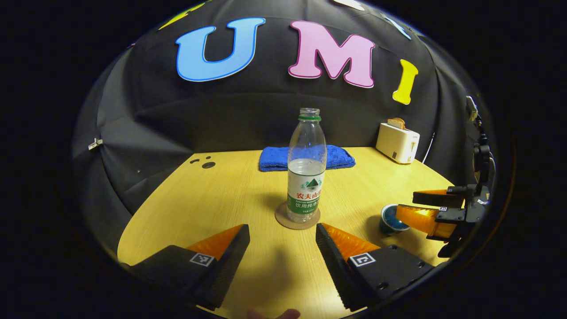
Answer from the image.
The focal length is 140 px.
Query: Is the wooden table at (213,199) in front of the teacup at (392,219), as seen from the camera?
Result: no
Query: the spot at pixel (170,199) or the spot at pixel (384,219) nearer to camera
Result: the spot at pixel (384,219)
Query: depth from camera for the round brown coaster at (289,224)
Measure in centimetres.
Result: about 25.3 centimetres
Query: Which has the lower depth value, the spot at pixel (296,205) or the spot at pixel (258,182)?
Result: the spot at pixel (296,205)
Query: I need the actual distance from the round brown coaster at (289,224) to the teacup at (392,219), not the on-screen one. Measure in centimetres.
Result: about 20.2 centimetres
Query: Of the spot at pixel (330,141) and the spot at pixel (182,76), which one is farther from the camera?
Result: the spot at pixel (330,141)
